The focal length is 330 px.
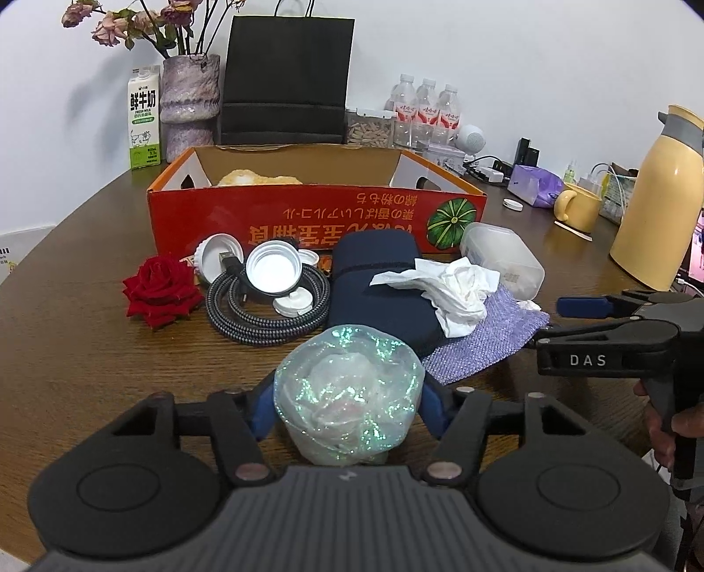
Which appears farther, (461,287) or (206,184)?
(206,184)

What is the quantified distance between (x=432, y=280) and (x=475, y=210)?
166mm

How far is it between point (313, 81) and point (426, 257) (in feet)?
1.56

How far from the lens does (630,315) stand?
0.615 feet

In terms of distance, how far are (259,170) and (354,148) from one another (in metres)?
0.15

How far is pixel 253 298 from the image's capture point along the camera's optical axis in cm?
23.4

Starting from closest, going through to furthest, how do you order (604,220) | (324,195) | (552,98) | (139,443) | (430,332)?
(139,443), (430,332), (324,195), (604,220), (552,98)

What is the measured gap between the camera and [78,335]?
7.20 inches

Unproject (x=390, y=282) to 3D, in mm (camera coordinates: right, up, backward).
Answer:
(26, 7, -201)

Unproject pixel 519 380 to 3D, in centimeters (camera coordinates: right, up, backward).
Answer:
(11.8, -6.0, -20.0)

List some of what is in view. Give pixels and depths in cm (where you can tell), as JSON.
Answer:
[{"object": "navy pouch", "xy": [366, 304], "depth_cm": 20.3}, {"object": "red rose", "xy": [161, 291], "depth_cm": 19.6}, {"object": "coiled cable", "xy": [269, 308]}, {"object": "open orange-red cardboard box", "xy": [317, 211], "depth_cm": 27.5}]

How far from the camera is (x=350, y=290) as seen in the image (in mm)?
217

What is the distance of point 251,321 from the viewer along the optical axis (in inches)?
7.95

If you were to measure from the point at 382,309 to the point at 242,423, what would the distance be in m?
0.13

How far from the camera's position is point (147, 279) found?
0.647 ft

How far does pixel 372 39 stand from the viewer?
1.982 ft

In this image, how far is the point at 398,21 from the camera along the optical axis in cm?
58.1

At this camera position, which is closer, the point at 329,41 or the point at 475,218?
the point at 475,218
